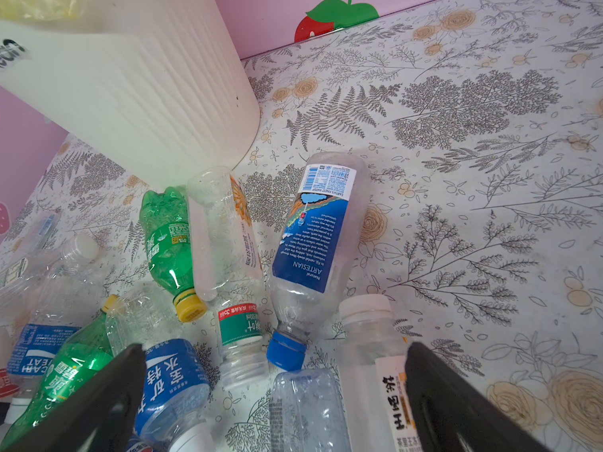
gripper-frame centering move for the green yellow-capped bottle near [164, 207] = left 131 mm; down 59 mm
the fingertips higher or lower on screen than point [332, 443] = higher
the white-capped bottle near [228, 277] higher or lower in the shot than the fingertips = higher
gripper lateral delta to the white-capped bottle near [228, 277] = left 40 mm
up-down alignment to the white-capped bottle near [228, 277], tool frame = down 75 mm
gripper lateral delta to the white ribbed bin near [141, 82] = left 125 mm
